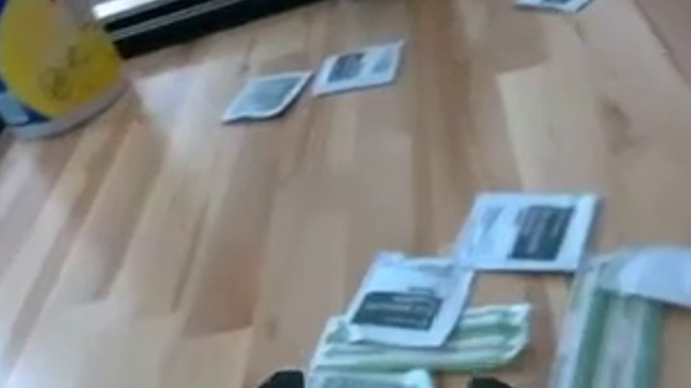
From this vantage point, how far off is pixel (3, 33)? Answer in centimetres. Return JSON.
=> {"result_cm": 55.9}
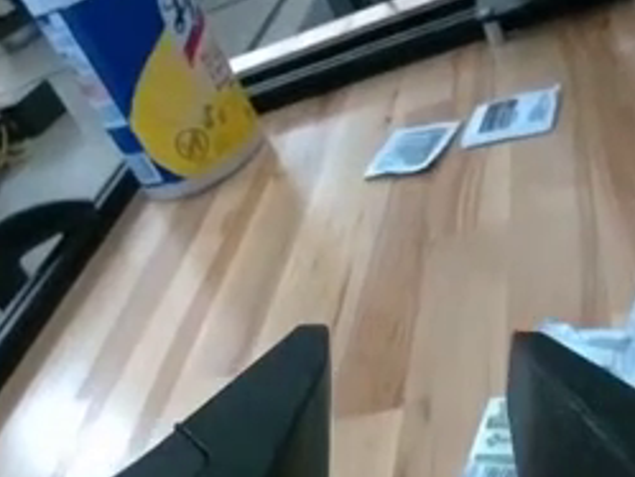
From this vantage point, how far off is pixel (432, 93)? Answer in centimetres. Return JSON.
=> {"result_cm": 61.0}
